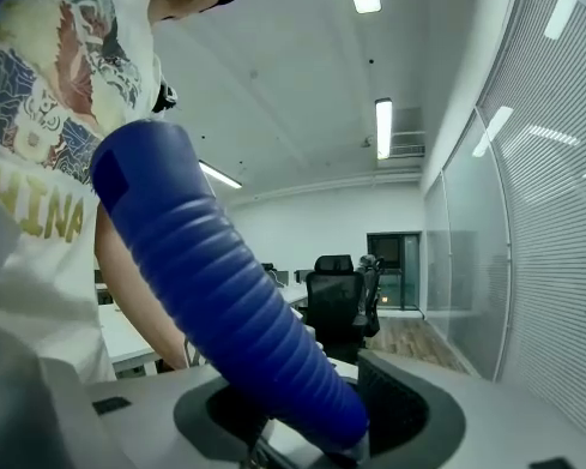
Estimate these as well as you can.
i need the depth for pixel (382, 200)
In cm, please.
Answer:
Pixel (382, 200) lies at roughly 397.9cm from the camera.
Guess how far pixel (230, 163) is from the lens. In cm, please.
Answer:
The range from the camera to pixel (230, 163) is 443.1cm.
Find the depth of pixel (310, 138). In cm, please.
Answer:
The camera sees pixel (310, 138) at a depth of 369.2cm.
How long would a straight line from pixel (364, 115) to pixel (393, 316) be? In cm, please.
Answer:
Pixel (364, 115) and pixel (393, 316) sit about 425.9cm from each other.
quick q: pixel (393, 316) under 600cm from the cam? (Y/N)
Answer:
Y
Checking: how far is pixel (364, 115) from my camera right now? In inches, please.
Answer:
Pixel (364, 115) is at a depth of 115.5in.
